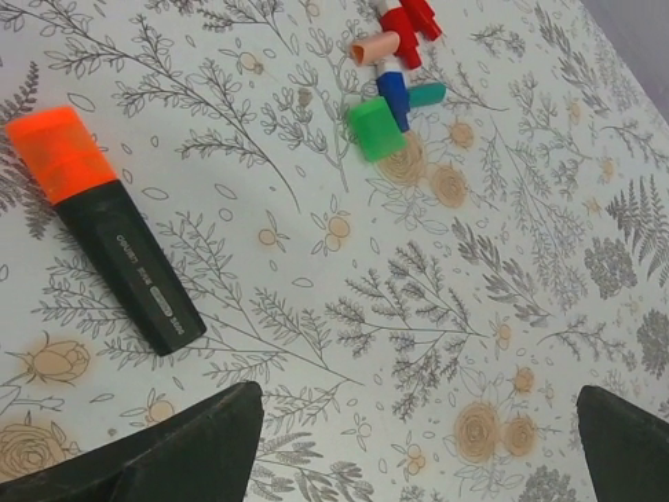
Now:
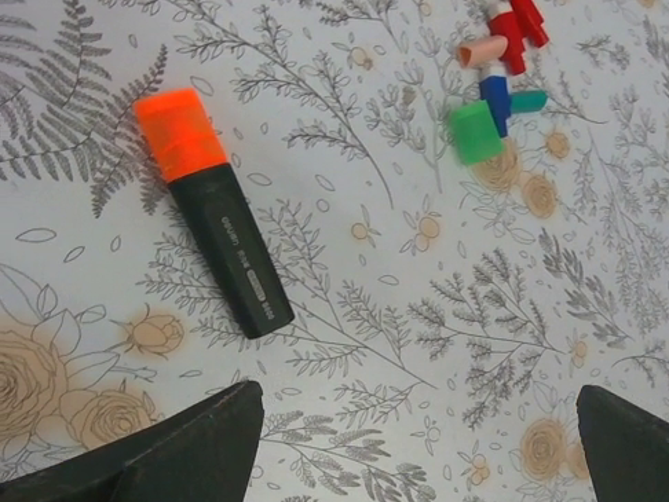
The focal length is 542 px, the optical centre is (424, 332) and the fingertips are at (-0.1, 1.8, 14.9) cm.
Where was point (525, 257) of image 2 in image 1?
[439, 248]
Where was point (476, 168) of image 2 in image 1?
[382, 164]
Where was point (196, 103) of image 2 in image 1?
[76, 121]
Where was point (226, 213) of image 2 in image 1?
[121, 231]
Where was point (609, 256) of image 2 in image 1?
[523, 239]
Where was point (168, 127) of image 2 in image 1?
[48, 147]
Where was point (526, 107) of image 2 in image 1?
[426, 100]
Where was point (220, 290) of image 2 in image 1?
[125, 310]
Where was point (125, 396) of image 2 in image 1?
[32, 429]
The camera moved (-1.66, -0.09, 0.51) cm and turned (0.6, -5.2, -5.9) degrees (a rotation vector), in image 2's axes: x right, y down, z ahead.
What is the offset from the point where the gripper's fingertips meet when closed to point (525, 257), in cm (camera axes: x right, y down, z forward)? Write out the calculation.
Same point in image 1: (439, 248)
Lens distortion: small
Corrected for the turn = (439, 248) rotated by (-0.6, 5.2, 5.9) degrees = (497, 258)
Disparity in x = 497 - 525 = -28 px
Pixels from centre = 497 - 424 = 73 px
Depth = (focal length * move right - pixels from centre * move ahead) / disparity = (542 * (-1.66) - 73 * 0.51) / (-28) = (-899.72 - 37.23) / (-28) = -936.95 / (-28) = 33.5 cm
Right of the camera = (x - centre x) * depth / focal length = (525 - 424) * 33.5 / 542 = 6.2 cm
Down from the camera = (y - centre y) * depth / focal length = (257 - 332) * 33.5 / 542 = -4.6 cm
Offset = (right, down, depth) - fingertips = (6.2, -4.6, 33.5) - (-0.1, 1.8, 14.9) = (6.3, -6.4, 18.6) cm
Between the fingers? no
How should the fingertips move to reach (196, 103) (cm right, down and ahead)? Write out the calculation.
Same point in image 1: (76, 121)
Lens distortion: too large to triangulate
Depth: about 21.9 cm
Right of the camera: about -9.3 cm
Down from the camera: about -9.4 cm
Offset = (right, down, depth) - fingertips = (-9.3, -9.4, 21.9) - (-0.1, 1.8, 14.9) = (-9.2, -11.2, 7.0) cm
Between the fingers? no
